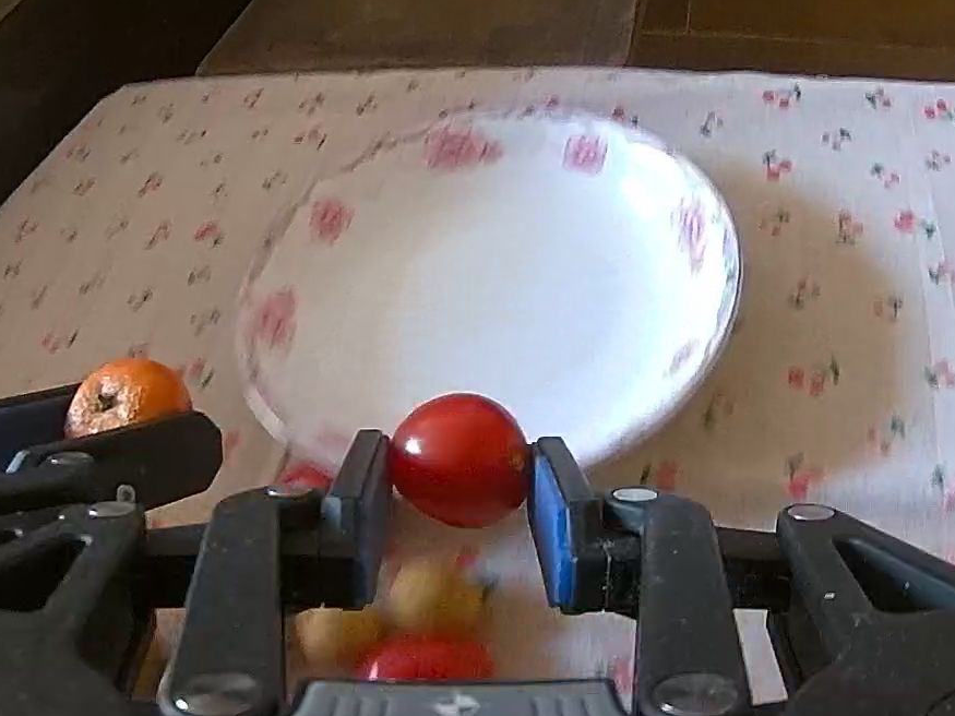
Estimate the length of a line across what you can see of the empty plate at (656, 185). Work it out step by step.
Real span ≈ 18.1 cm
Edge pixels: (242, 290), (738, 290)
Span in the image = 738 - 242 = 496 px
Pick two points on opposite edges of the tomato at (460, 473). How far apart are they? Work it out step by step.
Real span ≈ 2.3 cm
Edge pixels: (460, 393), (460, 527)
Span in the image = 527 - 393 = 134 px
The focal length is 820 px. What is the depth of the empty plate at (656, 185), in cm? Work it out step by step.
Distance = focal length · real span / span in the image = 820 · 18.1 / 496 = 29.9 cm
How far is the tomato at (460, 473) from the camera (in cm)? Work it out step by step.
Distance = focal length · real span / span in the image = 820 · 2.3 / 134 = 14.1 cm
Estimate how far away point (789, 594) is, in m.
0.08
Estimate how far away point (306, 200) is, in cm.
33.5
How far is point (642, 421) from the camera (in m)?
0.23
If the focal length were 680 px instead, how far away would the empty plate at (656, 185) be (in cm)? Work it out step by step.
Distance = focal length · real span / span in the image = 680 · 18.1 / 496 = 24.8 cm
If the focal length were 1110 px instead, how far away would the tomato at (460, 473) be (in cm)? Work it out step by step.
Distance = focal length · real span / span in the image = 1110 · 2.3 / 134 = 19.1 cm
